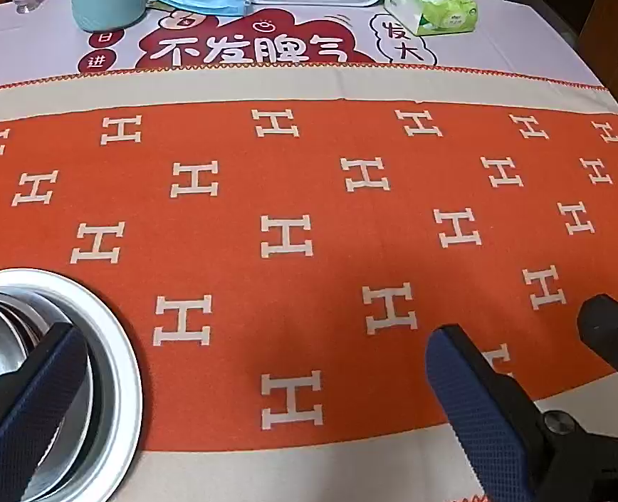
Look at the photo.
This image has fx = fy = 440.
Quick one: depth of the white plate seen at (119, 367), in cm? 28.7 cm
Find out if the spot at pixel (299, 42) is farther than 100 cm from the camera no
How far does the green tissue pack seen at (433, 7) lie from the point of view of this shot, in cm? 56.2 cm
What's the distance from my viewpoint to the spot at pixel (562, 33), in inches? 90.0 in
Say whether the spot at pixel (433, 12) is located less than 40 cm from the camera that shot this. no
